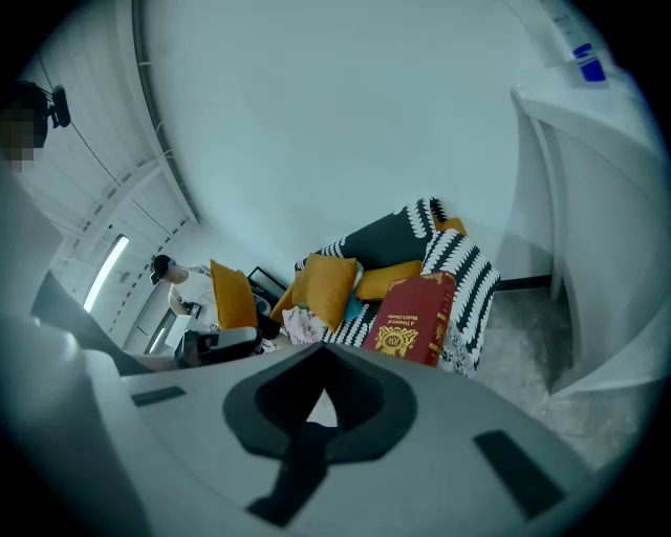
(1) The spot at [211, 237] closer than 5 meters to the lens?
Solution: Yep.
(2) what is distance of the spot at [230, 195] to the camera
A rough figure will do.
Solution: 1.2 meters.
(3) I'm trying to figure out if the spot at [370, 300] or the spot at [211, 169] is closer to the camera. Which?
Solution: The spot at [370, 300].
